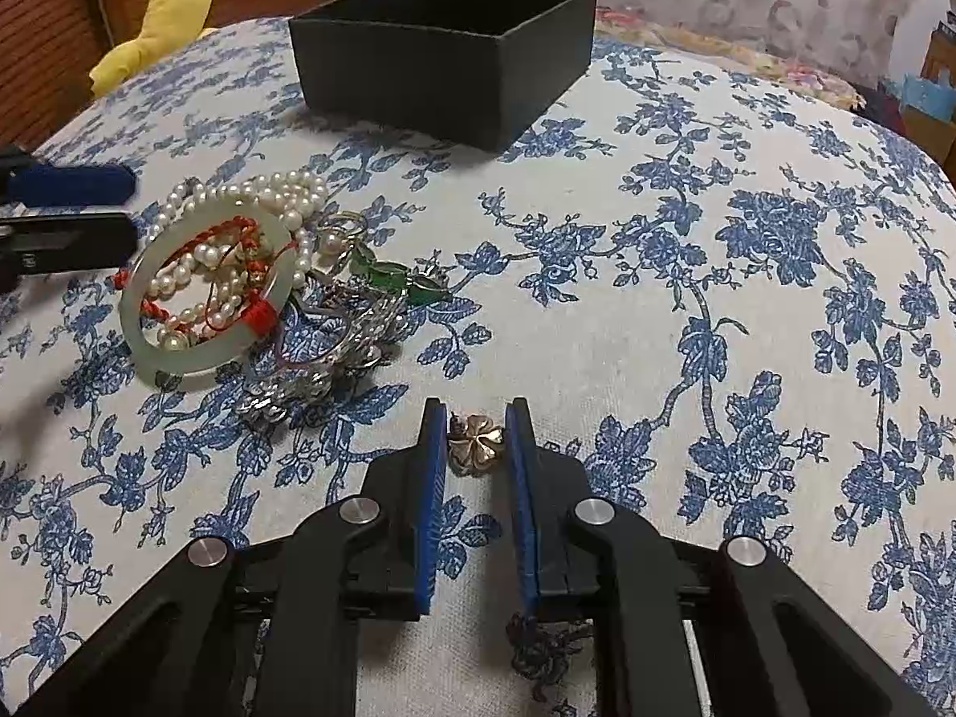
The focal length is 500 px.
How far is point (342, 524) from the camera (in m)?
0.074
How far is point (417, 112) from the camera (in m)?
0.225
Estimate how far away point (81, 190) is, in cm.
14.8
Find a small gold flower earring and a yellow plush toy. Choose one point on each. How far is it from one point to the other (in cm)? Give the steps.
Small gold flower earring: at (472, 442), depth ≈ 12.4 cm
Yellow plush toy: at (157, 30), depth ≈ 53.1 cm
Offset across the image ≈ 62.2 cm
Depth offset = 53.1 − 12.4 = 40.7 cm
Distance = √(offset across the image² + depth offset²) = √(62.2² + 40.7²) = 74.3 cm
